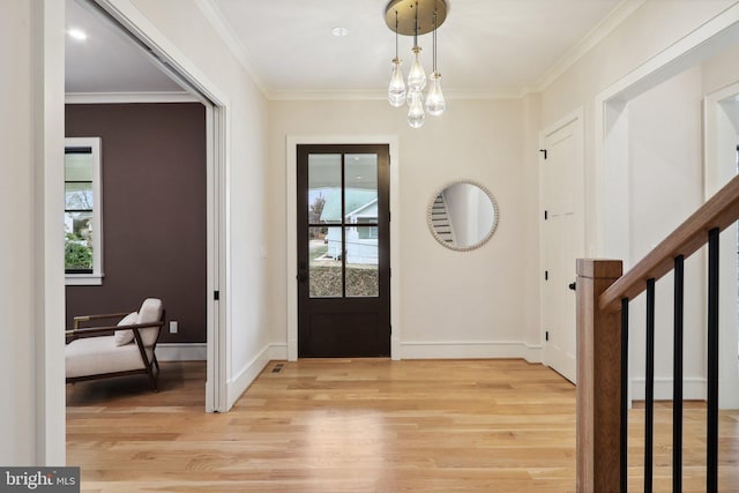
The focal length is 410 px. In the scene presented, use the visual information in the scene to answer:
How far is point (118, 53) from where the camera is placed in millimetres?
3164

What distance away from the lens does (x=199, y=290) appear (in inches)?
163

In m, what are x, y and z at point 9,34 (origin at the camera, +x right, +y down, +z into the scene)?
(-1.06, -0.63, 1.20)

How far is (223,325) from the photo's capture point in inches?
114

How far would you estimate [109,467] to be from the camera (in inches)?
85.8

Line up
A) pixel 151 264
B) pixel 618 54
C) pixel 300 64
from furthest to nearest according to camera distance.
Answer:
pixel 151 264
pixel 300 64
pixel 618 54

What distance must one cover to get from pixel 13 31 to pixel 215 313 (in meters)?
2.03

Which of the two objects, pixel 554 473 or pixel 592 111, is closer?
pixel 554 473

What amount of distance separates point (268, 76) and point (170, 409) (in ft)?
9.47

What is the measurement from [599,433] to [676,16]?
7.66 ft

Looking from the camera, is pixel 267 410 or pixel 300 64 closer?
pixel 267 410

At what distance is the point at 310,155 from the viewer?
413cm

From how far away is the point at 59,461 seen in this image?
137cm

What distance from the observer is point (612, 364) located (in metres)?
1.15

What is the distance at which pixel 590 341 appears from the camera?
117cm

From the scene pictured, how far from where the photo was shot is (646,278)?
39.0 inches

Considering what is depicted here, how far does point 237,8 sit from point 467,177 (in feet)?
8.23

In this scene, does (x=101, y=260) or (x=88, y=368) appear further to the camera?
(x=101, y=260)

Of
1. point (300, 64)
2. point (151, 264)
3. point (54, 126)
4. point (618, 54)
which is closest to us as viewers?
point (54, 126)

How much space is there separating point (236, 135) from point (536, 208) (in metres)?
2.85

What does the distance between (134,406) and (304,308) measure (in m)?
1.66

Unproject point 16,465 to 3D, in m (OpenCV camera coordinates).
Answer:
(-1.08, 0.67, 1.25)

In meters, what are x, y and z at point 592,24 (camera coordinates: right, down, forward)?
(1.58, -1.56, 2.87)
